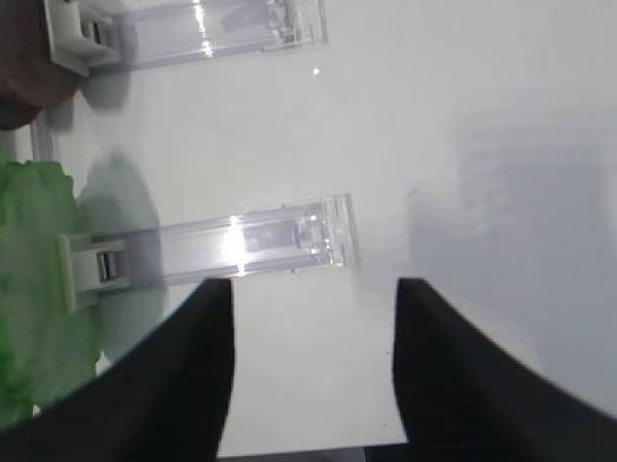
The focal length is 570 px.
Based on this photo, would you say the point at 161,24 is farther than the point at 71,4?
Yes

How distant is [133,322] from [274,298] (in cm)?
8.3

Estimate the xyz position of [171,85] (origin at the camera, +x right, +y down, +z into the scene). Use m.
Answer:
(-0.080, -0.085, 0.333)

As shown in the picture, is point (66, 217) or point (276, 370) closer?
point (66, 217)

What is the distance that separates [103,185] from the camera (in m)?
0.338

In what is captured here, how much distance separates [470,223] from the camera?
1.021ft

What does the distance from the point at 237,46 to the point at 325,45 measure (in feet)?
0.166

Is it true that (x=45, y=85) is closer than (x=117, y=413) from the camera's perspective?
No

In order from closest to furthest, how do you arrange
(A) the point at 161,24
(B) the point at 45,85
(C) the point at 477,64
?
(B) the point at 45,85 → (C) the point at 477,64 → (A) the point at 161,24

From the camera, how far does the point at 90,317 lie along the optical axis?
1.042ft

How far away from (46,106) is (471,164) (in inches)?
8.74

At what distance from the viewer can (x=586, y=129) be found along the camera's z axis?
0.992ft

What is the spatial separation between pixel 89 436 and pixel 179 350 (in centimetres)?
2.4

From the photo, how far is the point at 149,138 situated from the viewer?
0.335m

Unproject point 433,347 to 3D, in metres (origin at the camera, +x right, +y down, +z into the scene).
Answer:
(0.020, 0.018, 0.093)

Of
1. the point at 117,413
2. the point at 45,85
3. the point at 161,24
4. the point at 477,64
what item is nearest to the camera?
the point at 117,413

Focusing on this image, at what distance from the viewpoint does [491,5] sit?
1.008 feet

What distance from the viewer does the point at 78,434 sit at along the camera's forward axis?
66mm

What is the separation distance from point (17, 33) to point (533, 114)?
26.1cm

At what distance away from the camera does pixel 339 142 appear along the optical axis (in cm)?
32.0

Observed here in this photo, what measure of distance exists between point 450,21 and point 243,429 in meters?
0.253

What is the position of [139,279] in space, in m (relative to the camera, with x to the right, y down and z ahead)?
(-0.097, 0.028, 0.335)

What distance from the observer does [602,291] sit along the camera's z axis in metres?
0.303
